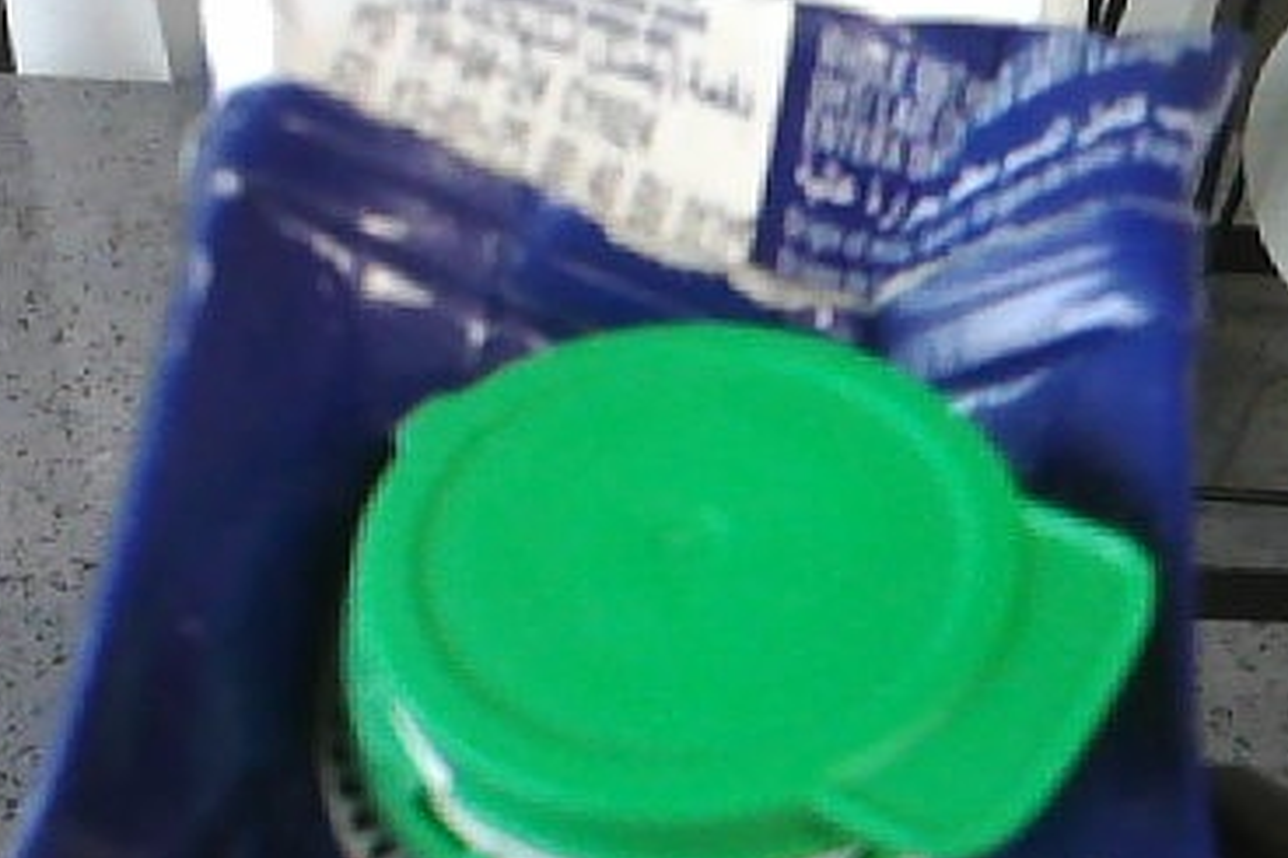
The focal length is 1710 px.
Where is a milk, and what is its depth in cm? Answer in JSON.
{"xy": [652, 684], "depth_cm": 7.1}
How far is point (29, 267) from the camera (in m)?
0.413
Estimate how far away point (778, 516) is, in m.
0.076
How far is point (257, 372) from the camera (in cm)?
8.6
